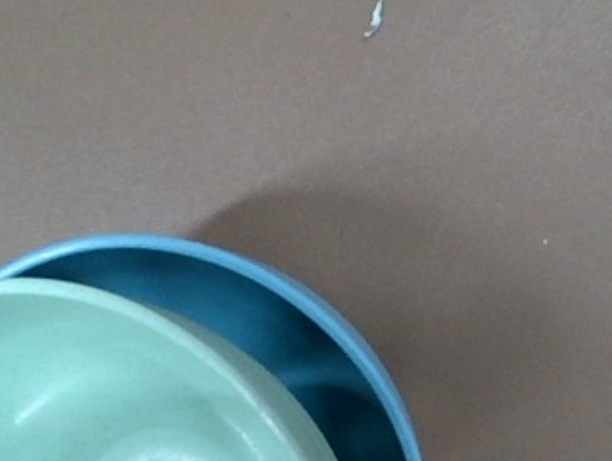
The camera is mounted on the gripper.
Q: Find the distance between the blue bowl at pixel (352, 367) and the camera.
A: The camera is 20.5 cm from the blue bowl at pixel (352, 367).
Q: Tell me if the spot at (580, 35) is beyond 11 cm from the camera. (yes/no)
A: Yes.
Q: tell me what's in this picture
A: a pale green bowl sits inside a larger blue bowl on a plain brown surface, with a small whitish scrap or mark near the top.
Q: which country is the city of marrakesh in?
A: morocco
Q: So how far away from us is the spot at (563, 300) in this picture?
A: Somewhere near 20.1 cm.
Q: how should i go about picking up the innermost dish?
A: pinch it gently by its rim and lift straight up so the outer one doesn't come along.
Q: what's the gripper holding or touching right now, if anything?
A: nothing that i can see
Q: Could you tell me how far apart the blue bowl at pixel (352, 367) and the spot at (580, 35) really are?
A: Best guess: 10.9 cm.
